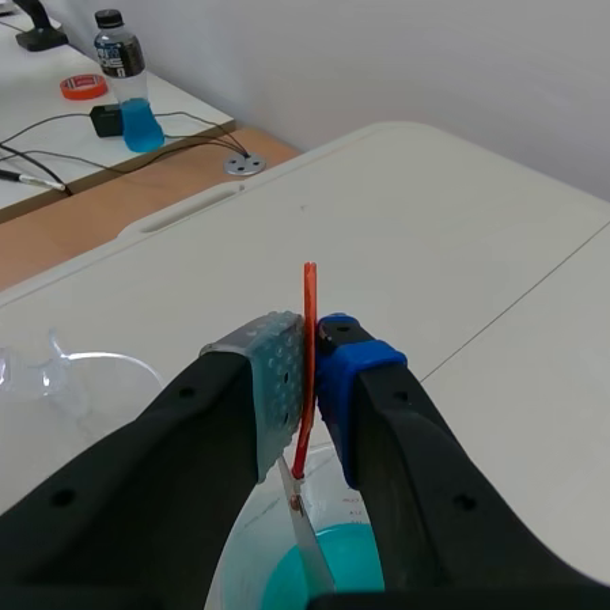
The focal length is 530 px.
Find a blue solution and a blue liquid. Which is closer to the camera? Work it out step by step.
Blue solution: at (348, 544), depth ≈ 24.5 cm
Blue liquid: at (143, 135), depth ≈ 94.1 cm
Comparison: 24.5 < 94.1
Closer: blue solution
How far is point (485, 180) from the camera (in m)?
0.511
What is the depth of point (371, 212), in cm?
47.1
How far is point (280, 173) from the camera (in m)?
0.509
